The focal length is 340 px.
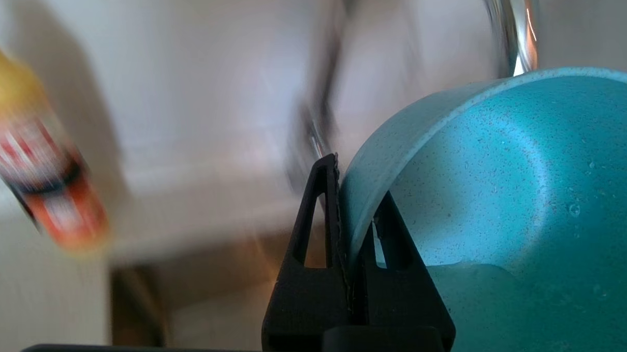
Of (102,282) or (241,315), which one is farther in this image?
(241,315)

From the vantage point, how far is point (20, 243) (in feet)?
1.154

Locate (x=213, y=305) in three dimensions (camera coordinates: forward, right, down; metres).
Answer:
(0.473, -0.144, 0.186)

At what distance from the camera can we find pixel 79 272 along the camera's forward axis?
341 mm

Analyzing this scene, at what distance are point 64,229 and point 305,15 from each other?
13.36 inches

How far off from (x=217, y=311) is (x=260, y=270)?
0.324 feet

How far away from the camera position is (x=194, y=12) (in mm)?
336

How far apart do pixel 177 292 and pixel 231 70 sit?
28.9 cm

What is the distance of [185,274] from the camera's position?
41.6 cm

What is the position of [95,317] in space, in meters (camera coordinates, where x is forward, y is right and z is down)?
(0.313, -0.210, 0.136)

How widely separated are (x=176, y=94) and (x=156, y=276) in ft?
0.713

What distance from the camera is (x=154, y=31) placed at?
0.331 meters

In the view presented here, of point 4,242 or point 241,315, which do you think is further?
point 241,315

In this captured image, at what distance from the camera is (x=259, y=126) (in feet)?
1.478

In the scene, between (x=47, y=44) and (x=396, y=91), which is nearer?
(x=47, y=44)

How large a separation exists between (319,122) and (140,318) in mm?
312

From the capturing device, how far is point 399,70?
1.587 ft

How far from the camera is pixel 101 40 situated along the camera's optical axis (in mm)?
317

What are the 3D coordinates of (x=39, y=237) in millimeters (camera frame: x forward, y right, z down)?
(360, -303, 68)

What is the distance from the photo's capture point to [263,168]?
1.567 ft

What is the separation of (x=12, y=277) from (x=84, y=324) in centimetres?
9.7
